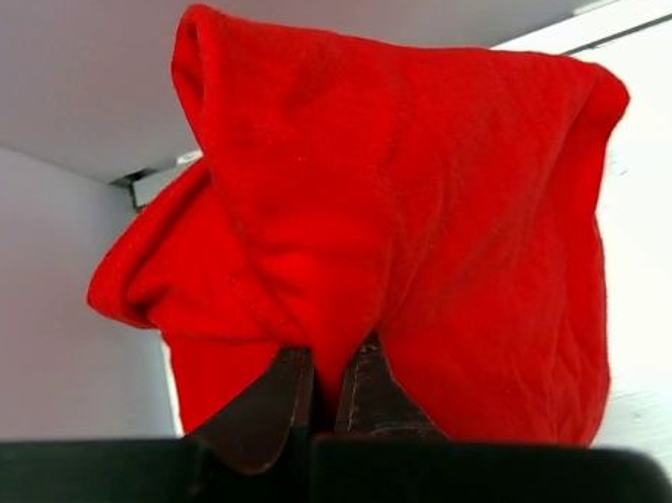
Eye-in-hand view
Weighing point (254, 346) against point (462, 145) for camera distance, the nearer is point (254, 346).
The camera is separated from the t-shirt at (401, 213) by 14.7 centimeters.
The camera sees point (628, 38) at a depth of 35.4 centimeters.
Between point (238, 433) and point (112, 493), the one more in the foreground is point (112, 493).
